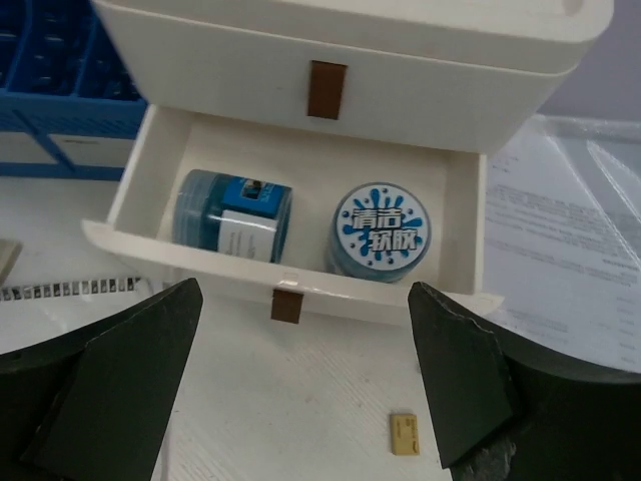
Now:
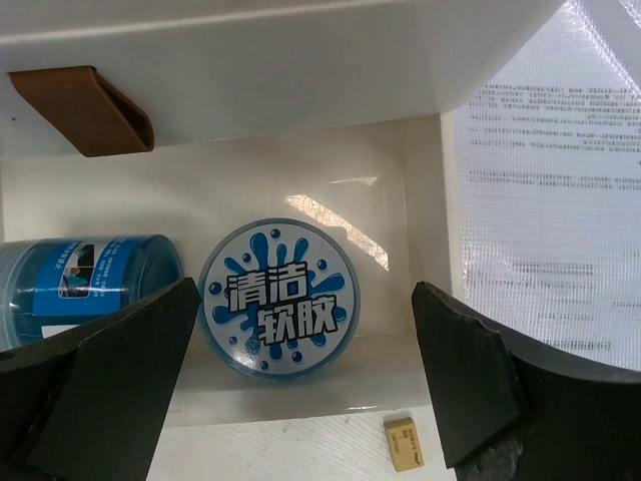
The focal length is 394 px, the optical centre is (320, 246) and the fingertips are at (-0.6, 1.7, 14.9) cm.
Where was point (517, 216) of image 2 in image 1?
[513, 276]
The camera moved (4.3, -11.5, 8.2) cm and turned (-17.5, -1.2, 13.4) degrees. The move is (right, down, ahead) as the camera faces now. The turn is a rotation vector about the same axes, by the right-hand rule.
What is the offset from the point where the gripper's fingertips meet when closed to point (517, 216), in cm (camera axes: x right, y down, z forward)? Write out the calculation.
Match in image 1: (513, 276)
Lens distortion: small
With the camera's turn undone = (513, 276) rotated by (17.5, 1.2, -13.4) degrees = (519, 105)
Shift in y = 105 - 216 = -111 px
Pixels from centre = 105 - 246 = -141 px
Depth = (focal length × move down - pixels from centre × move ahead) / shift = (394 × (-11.5) - (-141) × 8.2) / (-111) = (-4531 - (-1156.2)) / (-111) = -3374.8 / (-111) = 30.4 cm
Right of the camera = (x - centre x) × depth / focal length = (517 - 320) × 30.4 / 394 = 15.2 cm
Down from the camera = (y - centre y) × depth / focal length = (216 - 246) × 30.4 / 394 = -2.3 cm
Offset = (right, down, depth) - fingertips = (15.2, -2.3, 30.4) - (-0.6, 1.7, 14.9) = (15.8, -4.0, 15.5) cm
Between the fingers? no
